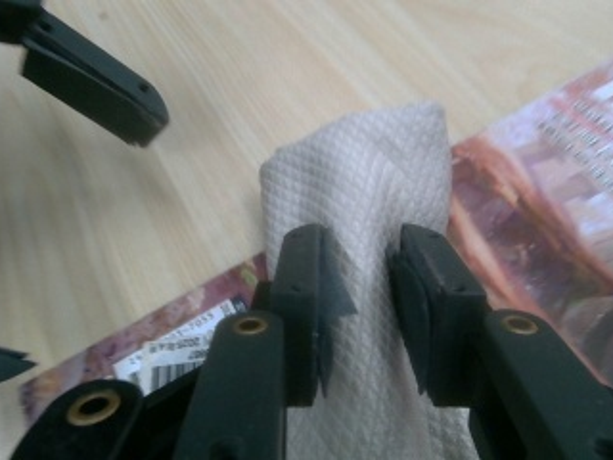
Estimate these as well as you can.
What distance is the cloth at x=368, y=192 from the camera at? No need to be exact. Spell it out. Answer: nine centimetres
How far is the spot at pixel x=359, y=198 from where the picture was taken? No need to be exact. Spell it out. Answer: nine centimetres
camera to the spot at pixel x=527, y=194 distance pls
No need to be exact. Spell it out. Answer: thirteen centimetres
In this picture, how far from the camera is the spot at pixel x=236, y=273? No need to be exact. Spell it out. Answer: thirteen centimetres
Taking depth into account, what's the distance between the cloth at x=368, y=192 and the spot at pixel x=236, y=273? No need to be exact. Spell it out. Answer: five centimetres
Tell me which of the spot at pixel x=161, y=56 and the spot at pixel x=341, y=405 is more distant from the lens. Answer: the spot at pixel x=161, y=56
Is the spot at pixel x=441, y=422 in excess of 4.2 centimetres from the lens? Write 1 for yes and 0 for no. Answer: 1
